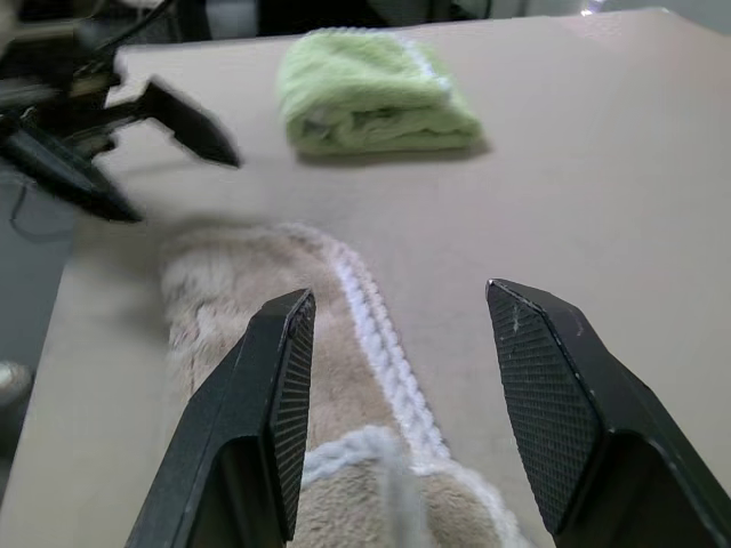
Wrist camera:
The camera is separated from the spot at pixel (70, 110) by 221 millimetres.
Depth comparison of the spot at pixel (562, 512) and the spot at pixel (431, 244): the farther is the spot at pixel (431, 244).
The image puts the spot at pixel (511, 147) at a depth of 386 millimetres.
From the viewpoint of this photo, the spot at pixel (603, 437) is 60 millimetres away.
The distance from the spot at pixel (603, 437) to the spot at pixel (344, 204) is 275 millimetres.
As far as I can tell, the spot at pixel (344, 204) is 322 millimetres from the camera.
